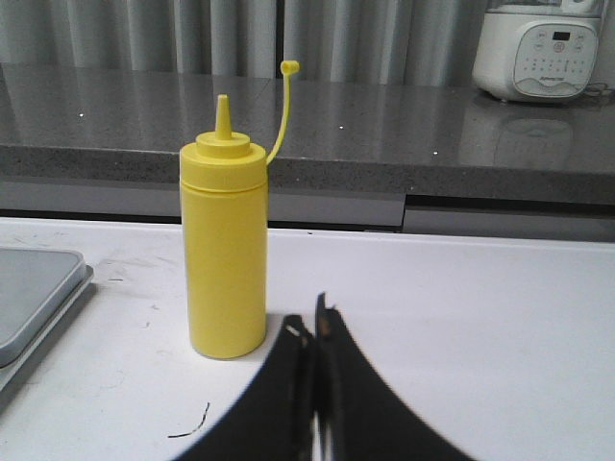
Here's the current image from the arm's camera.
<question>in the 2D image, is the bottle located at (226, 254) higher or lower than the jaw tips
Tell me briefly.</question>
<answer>The bottle located at (226, 254) is higher in the 2D image.</answer>
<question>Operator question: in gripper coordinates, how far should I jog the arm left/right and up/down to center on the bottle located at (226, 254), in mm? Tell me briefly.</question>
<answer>It's 60mm left and 70mm down in the gripper's frame.</answer>
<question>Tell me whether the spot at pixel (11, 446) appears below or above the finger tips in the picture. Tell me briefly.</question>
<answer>The spot at pixel (11, 446) appears below the finger tips in the picture.</answer>
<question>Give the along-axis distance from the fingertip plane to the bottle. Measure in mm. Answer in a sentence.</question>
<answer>In the gripper's forward direction, the gap from the tips to the bottle measures 208mm.</answer>
